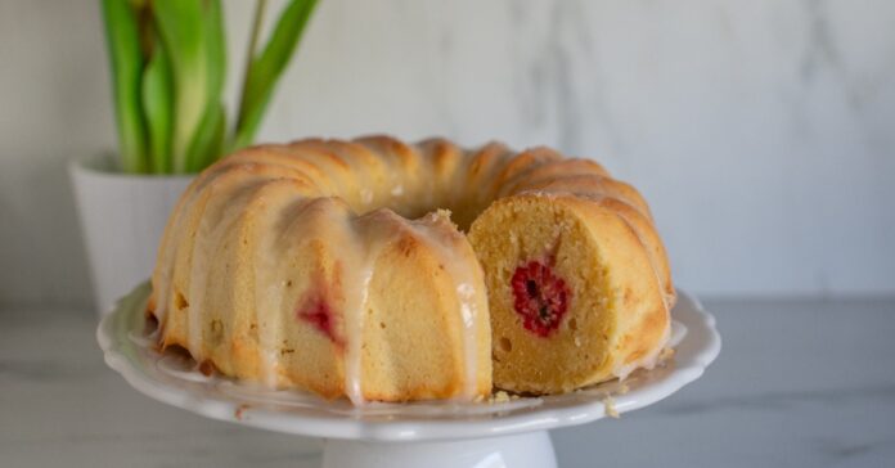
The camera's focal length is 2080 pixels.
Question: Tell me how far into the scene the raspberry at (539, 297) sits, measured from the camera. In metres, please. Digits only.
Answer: 0.925

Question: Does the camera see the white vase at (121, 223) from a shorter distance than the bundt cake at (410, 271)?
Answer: no

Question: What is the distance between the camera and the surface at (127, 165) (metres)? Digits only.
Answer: 1.198

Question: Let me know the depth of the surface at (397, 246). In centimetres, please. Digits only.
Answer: 88.6

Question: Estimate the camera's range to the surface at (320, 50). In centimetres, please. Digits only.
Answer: 123.6

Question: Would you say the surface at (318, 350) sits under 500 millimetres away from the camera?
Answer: no

